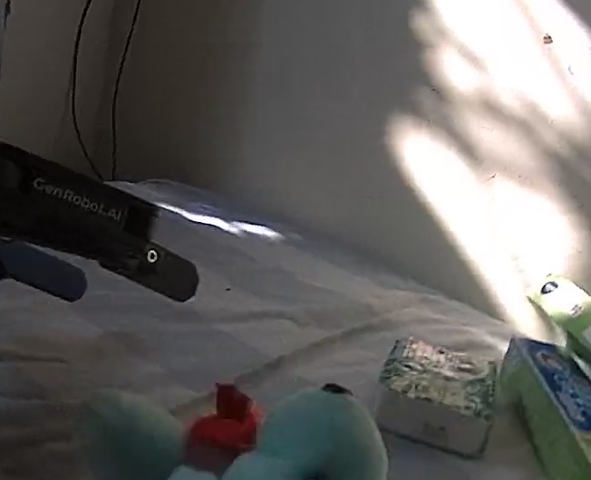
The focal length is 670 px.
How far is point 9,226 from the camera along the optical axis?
0.717 ft

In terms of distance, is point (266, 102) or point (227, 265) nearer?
point (227, 265)

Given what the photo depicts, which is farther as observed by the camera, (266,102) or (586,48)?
(266,102)

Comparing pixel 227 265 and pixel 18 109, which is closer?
pixel 227 265

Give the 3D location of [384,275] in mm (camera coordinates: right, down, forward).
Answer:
(74, 29, 560)

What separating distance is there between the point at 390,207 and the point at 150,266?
13.97 inches

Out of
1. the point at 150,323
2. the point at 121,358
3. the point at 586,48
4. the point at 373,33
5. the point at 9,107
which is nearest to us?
the point at 121,358

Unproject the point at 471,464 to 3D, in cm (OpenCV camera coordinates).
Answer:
(8.2, 10.1, 29.2)

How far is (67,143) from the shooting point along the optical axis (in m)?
0.824

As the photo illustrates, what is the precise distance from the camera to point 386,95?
58.4cm

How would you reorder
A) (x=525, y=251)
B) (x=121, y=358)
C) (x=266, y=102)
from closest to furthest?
(x=121, y=358) → (x=525, y=251) → (x=266, y=102)

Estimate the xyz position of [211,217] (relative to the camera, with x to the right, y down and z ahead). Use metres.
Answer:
(-0.077, -0.022, 0.625)

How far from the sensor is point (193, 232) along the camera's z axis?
1.843 ft

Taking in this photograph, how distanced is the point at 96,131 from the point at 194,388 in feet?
1.933

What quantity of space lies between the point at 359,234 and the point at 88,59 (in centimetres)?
43.2

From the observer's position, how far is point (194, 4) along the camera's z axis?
720 mm

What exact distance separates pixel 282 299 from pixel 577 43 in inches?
11.63

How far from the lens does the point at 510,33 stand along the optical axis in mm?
502

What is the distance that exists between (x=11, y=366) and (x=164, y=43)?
0.543 m

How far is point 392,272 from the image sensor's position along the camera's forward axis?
0.574 meters

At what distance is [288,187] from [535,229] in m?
0.252

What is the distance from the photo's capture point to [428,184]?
56.7 cm

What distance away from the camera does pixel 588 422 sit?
0.291 m
